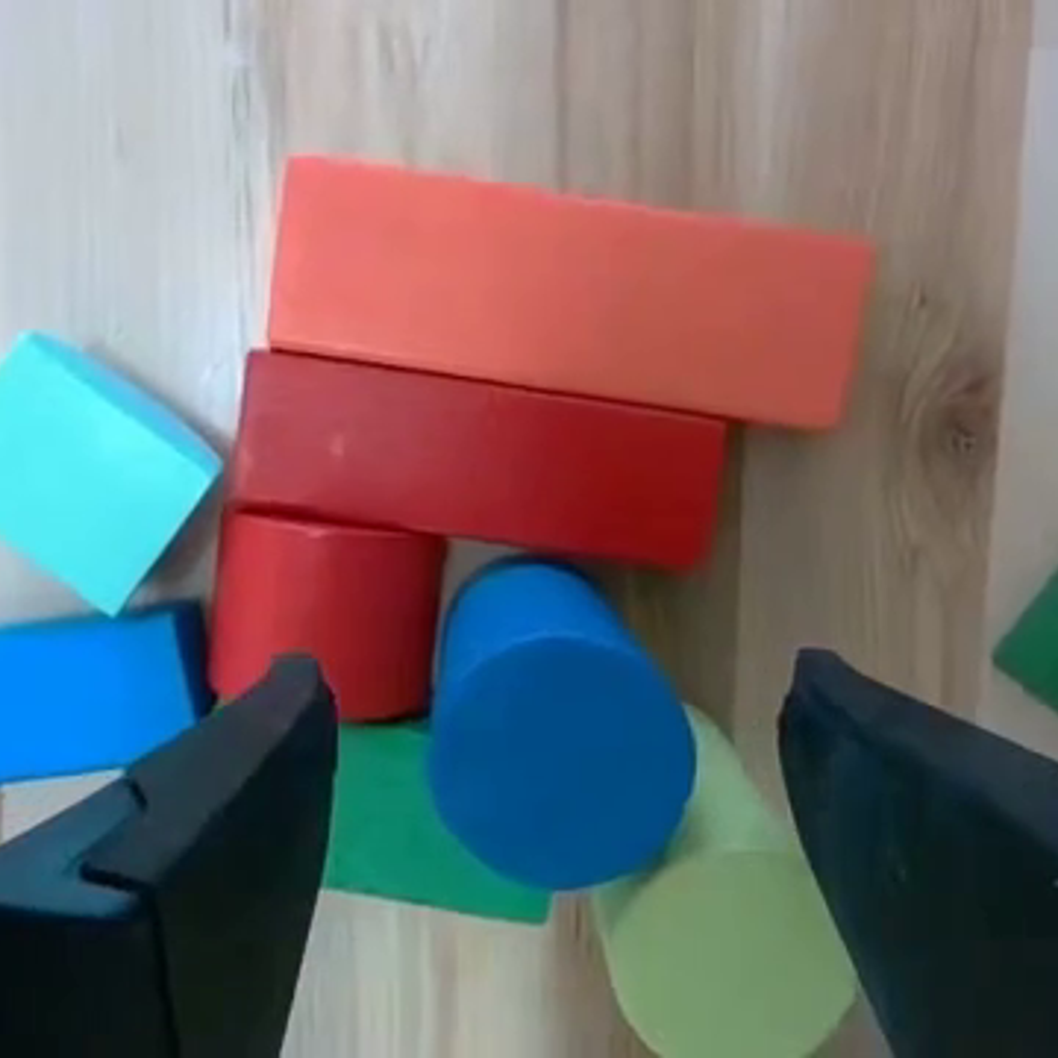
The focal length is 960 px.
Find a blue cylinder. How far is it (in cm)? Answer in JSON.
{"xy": [545, 721], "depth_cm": 10.7}
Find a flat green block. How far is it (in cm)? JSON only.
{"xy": [398, 839], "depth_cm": 15.5}
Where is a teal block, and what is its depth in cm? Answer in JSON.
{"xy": [72, 468], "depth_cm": 14.5}
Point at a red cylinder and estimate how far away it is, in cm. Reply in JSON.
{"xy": [327, 601], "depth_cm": 14.7}
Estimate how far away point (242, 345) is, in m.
0.160
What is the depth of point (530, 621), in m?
0.114
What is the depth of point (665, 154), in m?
0.156
